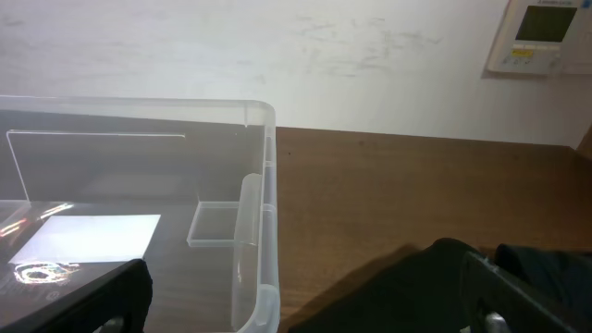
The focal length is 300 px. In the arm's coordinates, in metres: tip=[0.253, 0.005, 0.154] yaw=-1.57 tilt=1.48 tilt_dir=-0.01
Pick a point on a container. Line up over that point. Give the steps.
Container: at (139, 176)
Where the gripper would land: below the picture
Offset right in the picture ≈ -0.183 m
Offset up in the picture ≈ 0.245 m
Picture right, in the arm's axes = (cos(yaw), sin(yaw)) = (cos(-1.57), sin(-1.57)) = (0.001, -1.000)
Picture up, in the arm's axes = (-sin(yaw), cos(yaw)) = (1.000, 0.001)
Move = offset right × picture right + offset up × picture up = -0.183 × (0.001, -1.000) + 0.245 × (1.000, 0.001) = (0.245, 0.183) m
Target = tip + move = (0.253, 0.005) + (0.245, 0.183) = (0.498, 0.188) m
Distance to move = √(0.245² + 0.183²) = 0.306 m
Lined up to begin with (within 0.02 m)? 0.306 ≥ 0.02, so no
